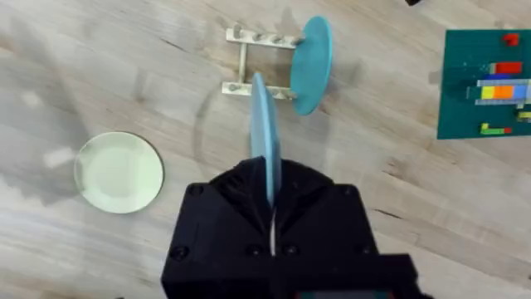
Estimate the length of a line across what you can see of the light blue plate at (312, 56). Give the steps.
Real span ~ 10.9 cm
Edges: (301, 114), (321, 17)
Span in pixels = sqrt((321 - 301)**2 + (114 - 17)**2) = 99 px
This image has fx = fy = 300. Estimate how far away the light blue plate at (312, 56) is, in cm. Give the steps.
Distance = focal length * real span / span in pixels = 300 * 10.9 / 99 = 33.0 cm
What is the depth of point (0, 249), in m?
0.420
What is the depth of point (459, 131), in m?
0.468
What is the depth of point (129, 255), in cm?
44.4
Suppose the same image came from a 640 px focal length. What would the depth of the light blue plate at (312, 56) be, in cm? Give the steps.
Distance = focal length * real span / span in pixels = 640 * 10.9 / 99 = 70.5 cm
